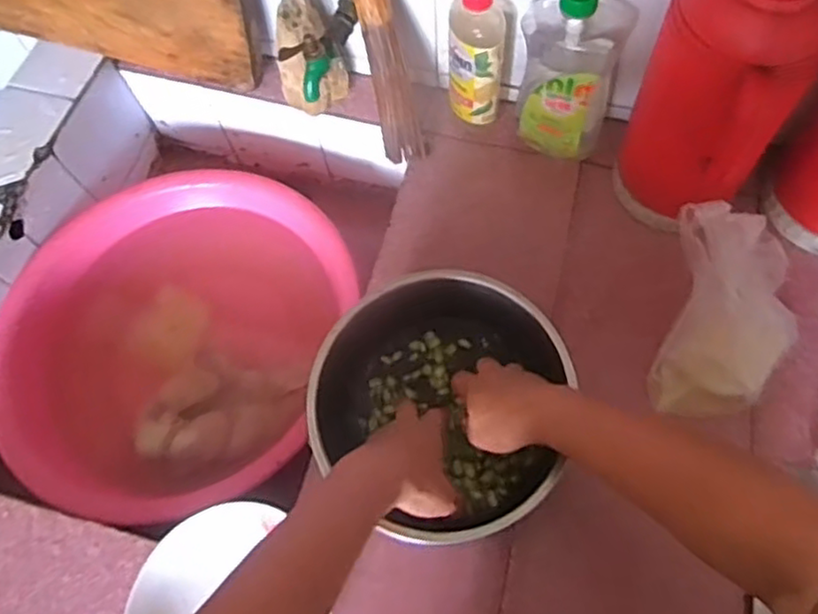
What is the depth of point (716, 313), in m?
0.595
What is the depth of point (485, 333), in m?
0.578
